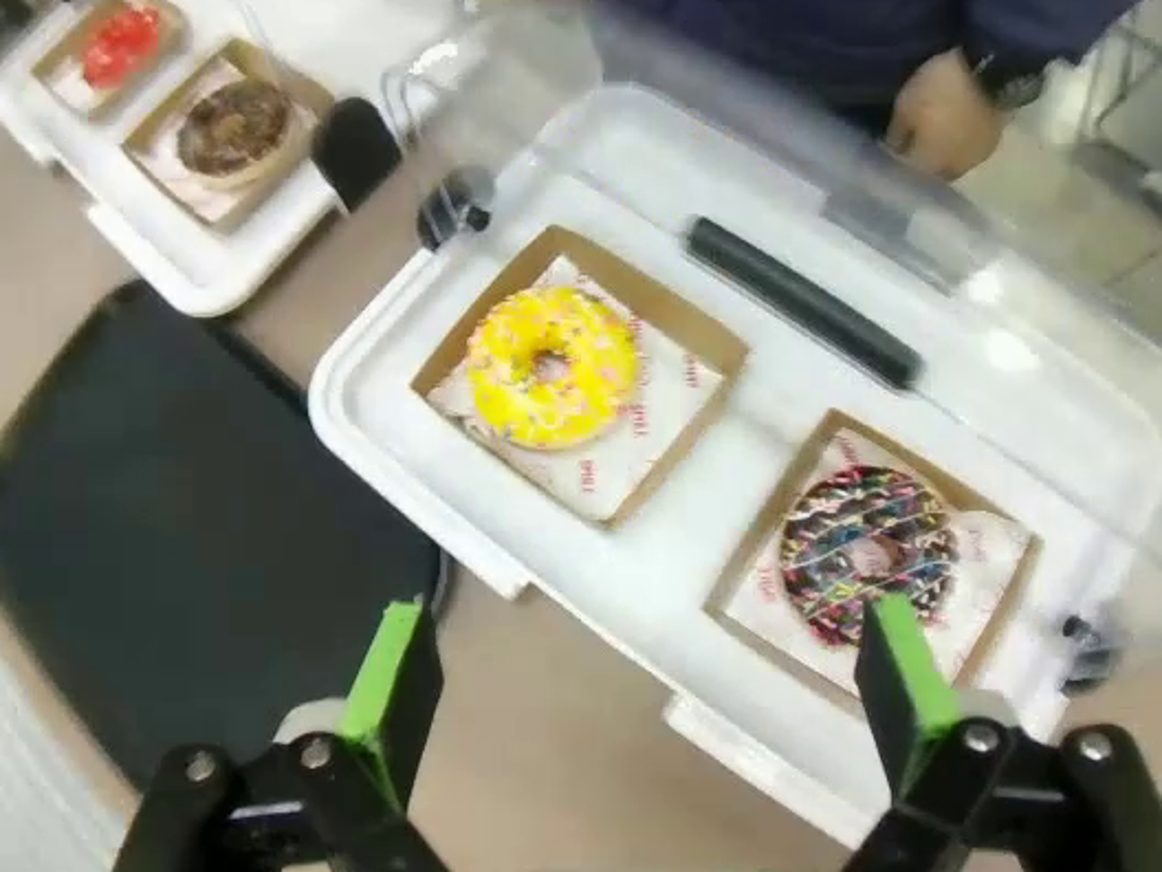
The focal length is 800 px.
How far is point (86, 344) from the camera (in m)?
0.475
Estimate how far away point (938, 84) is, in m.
0.459
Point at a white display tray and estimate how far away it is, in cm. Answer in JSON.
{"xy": [639, 580], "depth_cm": 39.0}
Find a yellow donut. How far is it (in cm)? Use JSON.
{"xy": [555, 364], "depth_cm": 40.8}
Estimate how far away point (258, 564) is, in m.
0.419
